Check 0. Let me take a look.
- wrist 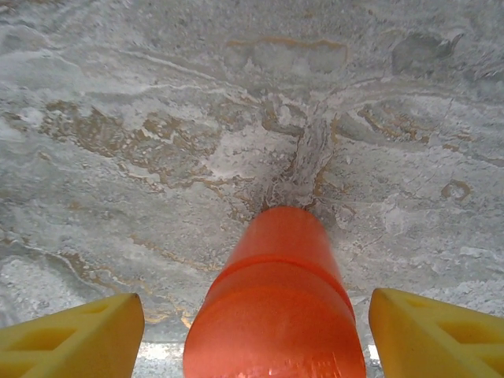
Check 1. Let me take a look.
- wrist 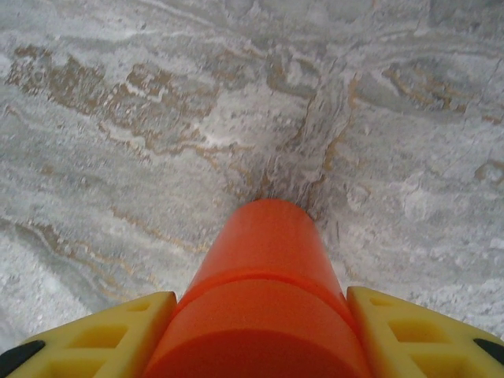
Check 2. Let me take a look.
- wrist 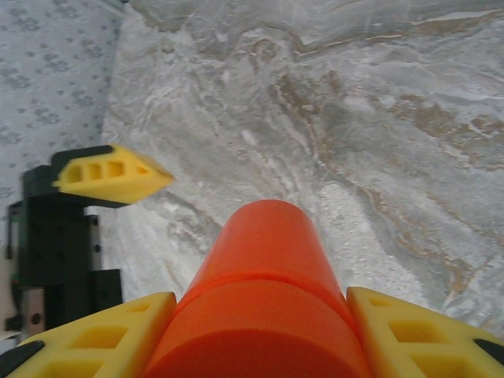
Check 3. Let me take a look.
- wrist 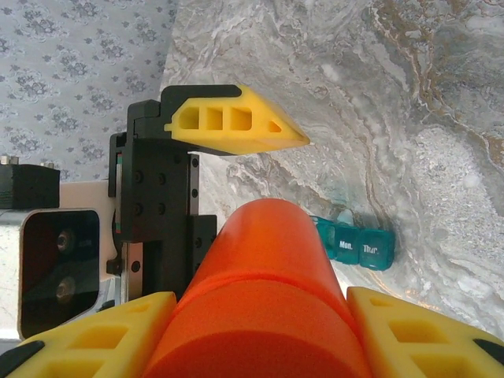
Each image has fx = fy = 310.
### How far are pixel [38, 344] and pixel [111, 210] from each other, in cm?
10.8 centimetres

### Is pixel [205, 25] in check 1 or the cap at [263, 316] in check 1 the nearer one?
The cap at [263, 316] in check 1

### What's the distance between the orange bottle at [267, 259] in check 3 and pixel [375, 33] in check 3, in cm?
34.8 centimetres

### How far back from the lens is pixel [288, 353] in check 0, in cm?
7.3 centimetres

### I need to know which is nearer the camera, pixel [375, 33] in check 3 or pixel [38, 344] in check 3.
Pixel [38, 344] in check 3

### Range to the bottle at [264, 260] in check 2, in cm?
8.0 centimetres

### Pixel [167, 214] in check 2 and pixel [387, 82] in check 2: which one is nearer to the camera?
Pixel [387, 82] in check 2

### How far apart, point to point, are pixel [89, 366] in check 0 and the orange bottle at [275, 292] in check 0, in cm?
4.5 centimetres

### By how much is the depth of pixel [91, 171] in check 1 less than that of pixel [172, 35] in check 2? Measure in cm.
38.9 centimetres

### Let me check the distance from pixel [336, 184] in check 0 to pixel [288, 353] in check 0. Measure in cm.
12.2 centimetres

